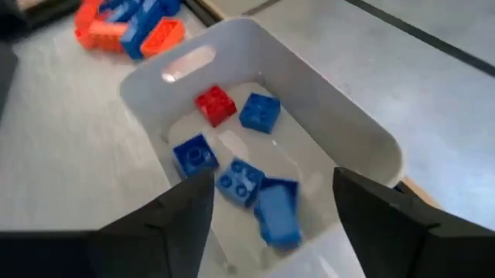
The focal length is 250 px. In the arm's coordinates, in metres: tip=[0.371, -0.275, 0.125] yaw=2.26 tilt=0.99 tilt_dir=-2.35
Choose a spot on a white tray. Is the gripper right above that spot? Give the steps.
White tray: at (325, 85)
Where the gripper would land: (281, 234)
Gap right in the image ≈ 0.041 m
Gap up in the image ≈ 0.088 m
Image right, in the arm's axes = (cos(yaw), sin(yaw)) = (cos(2.26), sin(2.26)) = (-0.636, 0.772)
Image up, in the arm's axes = (-sin(yaw), cos(yaw)) = (-0.772, -0.636)
Move = gap right × image right + gap up × image up = 0.041 × (-0.636, 0.772) + 0.088 × (-0.772, -0.636) = (-0.094, -0.024) m
Target = tip + move = (0.371, -0.275) + (-0.094, -0.024) = (0.277, -0.299) m
Length of the move = √((-0.094)² + (-0.024)²) = 0.097 m
Lined up (within 0.02 m)? 0.097 ≥ 0.02, so no
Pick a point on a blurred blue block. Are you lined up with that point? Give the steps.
Blurred blue block: at (276, 215)
Where the gripper would land: (281, 234)
Gap right in the image ≈ -0.002 m
Gap up in the image ≈ 0.013 m
Image right, in the arm's axes = (cos(yaw), sin(yaw)) = (cos(2.26), sin(2.26)) = (-0.636, 0.772)
Image up, in the arm's axes = (-sin(yaw), cos(yaw)) = (-0.772, -0.636)
Move = gap right × image right + gap up × image up = -0.002 × (-0.636, 0.772) + 0.013 × (-0.772, -0.636) = (-0.009, -0.010) m
Target = tip + move = (0.371, -0.275) + (-0.009, -0.010) = (0.362, -0.285) m
Length of the move = √((-0.009)² + (-0.010)²) = 0.013 m
Lined up (within 0.02 m)? 0.013 < 0.02, so yes
